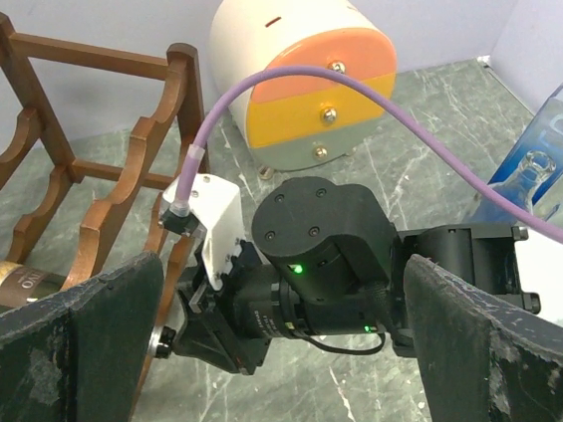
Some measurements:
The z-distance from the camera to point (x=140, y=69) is 46.8 cm.
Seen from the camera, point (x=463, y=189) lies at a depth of 71.3 cm.
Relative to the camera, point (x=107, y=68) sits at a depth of 47.6 cm.
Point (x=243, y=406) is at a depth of 50.0 cm.
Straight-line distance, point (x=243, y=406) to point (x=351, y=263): 33.2 cm.
